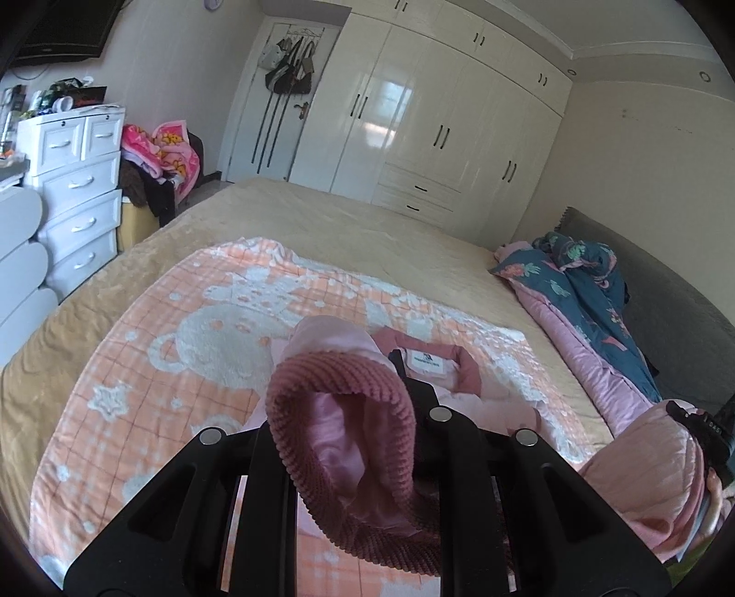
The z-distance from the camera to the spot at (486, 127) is 86.6 inches.
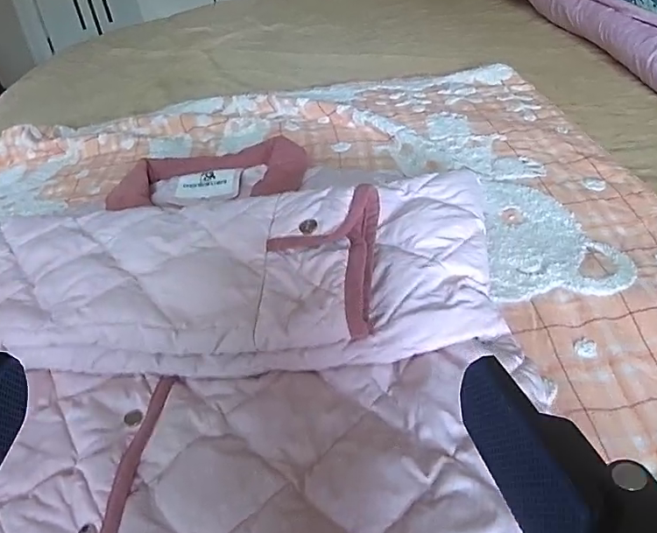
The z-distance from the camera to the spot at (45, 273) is 16.8 inches.
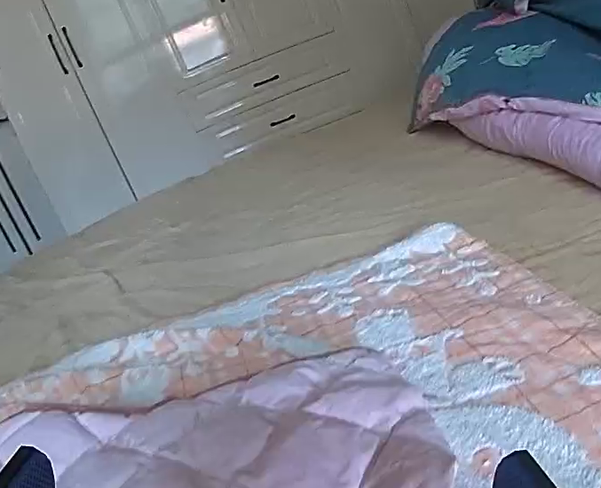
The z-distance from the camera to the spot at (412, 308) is 21.7 inches.
